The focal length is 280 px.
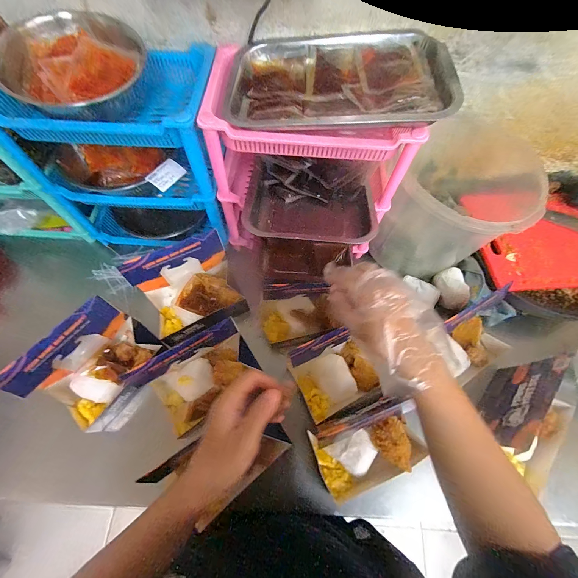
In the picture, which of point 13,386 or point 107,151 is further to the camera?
point 107,151

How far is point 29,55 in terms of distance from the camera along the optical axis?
15.67 inches

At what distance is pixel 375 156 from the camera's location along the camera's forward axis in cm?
40.9

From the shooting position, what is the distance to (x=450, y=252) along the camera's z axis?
542mm

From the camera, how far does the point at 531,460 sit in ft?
1.57

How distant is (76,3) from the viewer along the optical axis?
0.42 metres

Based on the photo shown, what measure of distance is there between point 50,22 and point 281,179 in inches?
15.33

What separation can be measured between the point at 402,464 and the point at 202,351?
0.39m

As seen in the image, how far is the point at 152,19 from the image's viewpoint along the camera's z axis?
42.8 cm

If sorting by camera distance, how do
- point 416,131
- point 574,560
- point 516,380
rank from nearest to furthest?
point 574,560 → point 416,131 → point 516,380

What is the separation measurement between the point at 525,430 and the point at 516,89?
55.6 cm

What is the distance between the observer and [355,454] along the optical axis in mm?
447

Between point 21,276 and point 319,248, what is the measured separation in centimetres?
67.8

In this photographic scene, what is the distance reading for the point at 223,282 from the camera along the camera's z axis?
0.56m

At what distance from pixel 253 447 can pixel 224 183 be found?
0.38m

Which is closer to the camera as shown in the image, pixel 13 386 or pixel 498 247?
pixel 13 386

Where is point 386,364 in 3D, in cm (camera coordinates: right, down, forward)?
(9.9, 7.7, 28.4)

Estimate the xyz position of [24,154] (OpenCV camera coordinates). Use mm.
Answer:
(-415, -211, 441)

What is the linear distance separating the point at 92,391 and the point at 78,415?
38mm

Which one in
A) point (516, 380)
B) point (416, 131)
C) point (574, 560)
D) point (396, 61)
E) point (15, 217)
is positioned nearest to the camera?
point (574, 560)

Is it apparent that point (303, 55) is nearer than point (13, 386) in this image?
No

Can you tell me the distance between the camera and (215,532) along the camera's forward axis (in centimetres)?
40.3

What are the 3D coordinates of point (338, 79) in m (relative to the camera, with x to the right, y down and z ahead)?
(0.073, -0.310, 0.416)
